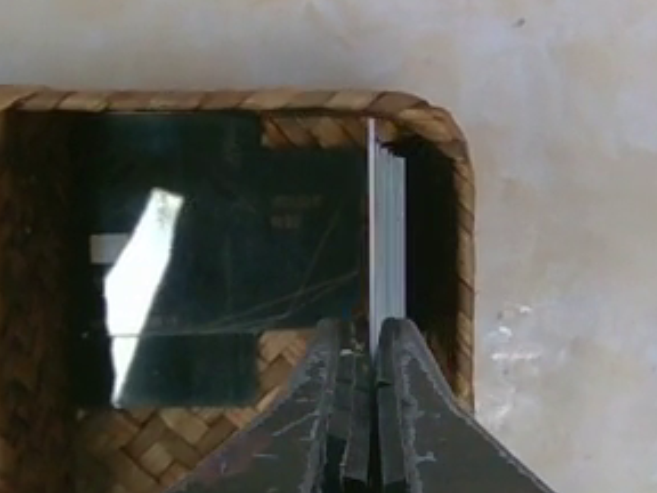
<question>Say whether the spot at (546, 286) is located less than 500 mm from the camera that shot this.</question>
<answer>yes</answer>
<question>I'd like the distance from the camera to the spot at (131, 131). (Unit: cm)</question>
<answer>29.7 cm from the camera.</answer>
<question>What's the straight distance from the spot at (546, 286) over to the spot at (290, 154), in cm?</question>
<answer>~9.0 cm</answer>
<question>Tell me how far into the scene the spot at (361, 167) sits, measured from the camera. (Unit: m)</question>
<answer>It's about 0.299 m away.</answer>
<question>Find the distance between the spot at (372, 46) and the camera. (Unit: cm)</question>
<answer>Maybe 30.0 cm.</answer>
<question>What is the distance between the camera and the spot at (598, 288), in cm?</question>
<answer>I'd say 31.0 cm.</answer>
